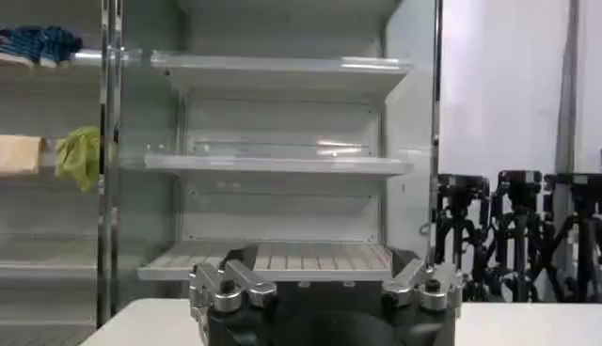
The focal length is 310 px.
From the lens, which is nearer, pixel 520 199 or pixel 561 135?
pixel 520 199

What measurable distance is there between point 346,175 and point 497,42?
3.760 ft

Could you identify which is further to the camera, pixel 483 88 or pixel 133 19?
pixel 483 88

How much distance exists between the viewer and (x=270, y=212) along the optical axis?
1386mm

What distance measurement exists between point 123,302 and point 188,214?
477mm

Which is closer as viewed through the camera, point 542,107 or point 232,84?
point 232,84

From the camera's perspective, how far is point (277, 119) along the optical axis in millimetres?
1412

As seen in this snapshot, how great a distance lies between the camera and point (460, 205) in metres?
1.189

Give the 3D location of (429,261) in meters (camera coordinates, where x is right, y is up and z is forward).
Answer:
(0.386, -0.257, 0.937)

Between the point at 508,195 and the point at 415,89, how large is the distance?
0.624m

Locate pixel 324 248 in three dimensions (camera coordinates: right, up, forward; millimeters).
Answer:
(96, -300, 1300)

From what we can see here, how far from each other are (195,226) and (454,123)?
4.599 ft

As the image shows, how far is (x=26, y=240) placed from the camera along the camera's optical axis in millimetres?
1294

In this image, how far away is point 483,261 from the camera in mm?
1065

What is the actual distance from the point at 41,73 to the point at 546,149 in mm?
2375

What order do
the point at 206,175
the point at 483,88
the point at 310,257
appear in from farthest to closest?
the point at 483,88 → the point at 206,175 → the point at 310,257

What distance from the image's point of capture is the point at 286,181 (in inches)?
54.65

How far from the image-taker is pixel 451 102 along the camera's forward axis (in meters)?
1.637

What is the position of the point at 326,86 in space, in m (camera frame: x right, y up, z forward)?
(0.100, 0.368, 1.254)

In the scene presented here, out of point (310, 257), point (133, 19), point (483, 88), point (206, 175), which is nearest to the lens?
point (133, 19)

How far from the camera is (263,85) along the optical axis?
1.264m

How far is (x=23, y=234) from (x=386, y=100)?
66.86 inches

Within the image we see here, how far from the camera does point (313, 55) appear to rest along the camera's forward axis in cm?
144.7
